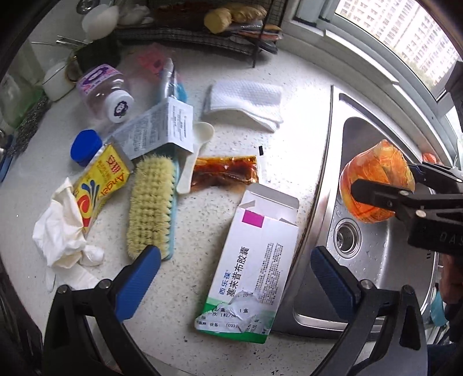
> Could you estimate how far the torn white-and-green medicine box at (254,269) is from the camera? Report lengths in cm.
12.7
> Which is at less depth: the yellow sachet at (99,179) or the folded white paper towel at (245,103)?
yellow sachet
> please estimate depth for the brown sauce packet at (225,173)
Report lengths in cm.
16.6
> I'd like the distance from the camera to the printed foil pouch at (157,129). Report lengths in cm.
15.3
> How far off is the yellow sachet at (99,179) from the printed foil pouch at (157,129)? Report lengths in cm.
8.0
